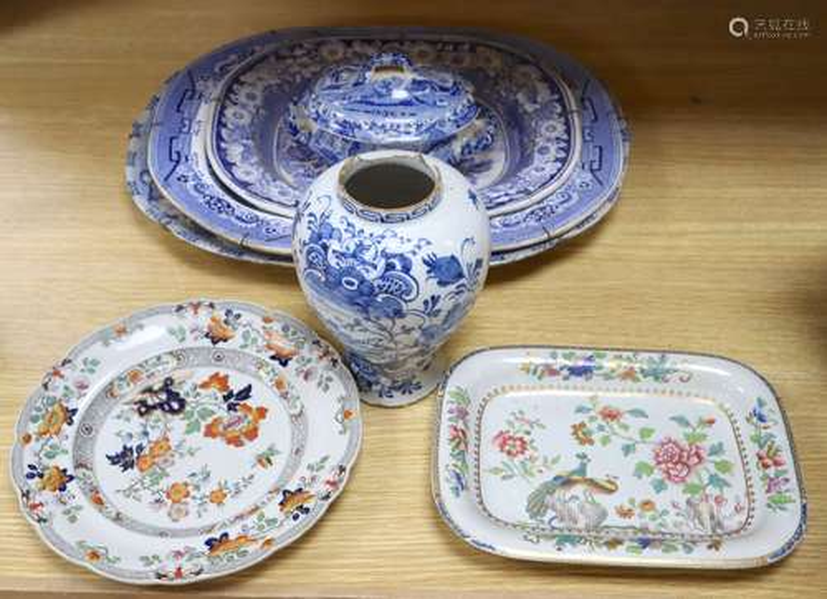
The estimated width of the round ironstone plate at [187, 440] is 26.9 cm.
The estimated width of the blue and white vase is 13.6 cm.
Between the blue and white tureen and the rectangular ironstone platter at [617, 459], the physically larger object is the rectangular ironstone platter.
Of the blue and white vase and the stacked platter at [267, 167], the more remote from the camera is the stacked platter.
